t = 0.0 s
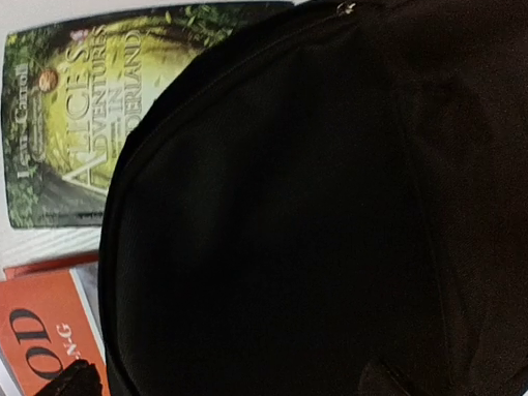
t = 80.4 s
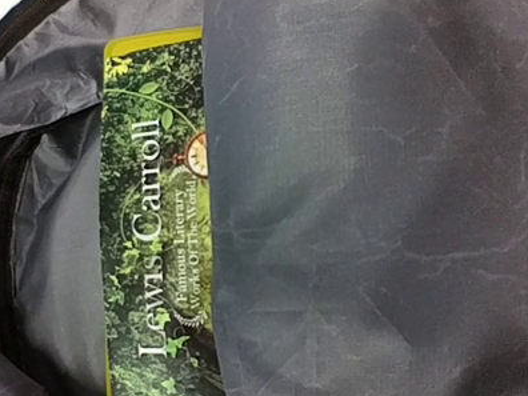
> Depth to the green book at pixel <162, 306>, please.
about 5.9 in
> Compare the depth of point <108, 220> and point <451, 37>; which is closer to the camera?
point <451, 37>
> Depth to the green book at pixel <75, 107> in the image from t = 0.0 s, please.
about 8.5 in
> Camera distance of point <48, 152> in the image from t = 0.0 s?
about 8.6 in
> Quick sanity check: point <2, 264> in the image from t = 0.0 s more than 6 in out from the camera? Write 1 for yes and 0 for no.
1
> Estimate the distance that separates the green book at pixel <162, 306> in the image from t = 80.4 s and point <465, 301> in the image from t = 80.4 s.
about 3.8 in
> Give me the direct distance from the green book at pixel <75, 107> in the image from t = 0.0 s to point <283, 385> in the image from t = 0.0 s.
about 9.2 in
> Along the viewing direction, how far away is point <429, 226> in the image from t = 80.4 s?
about 4.2 in
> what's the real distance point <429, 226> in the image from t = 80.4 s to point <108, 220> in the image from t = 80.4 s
about 4.2 in
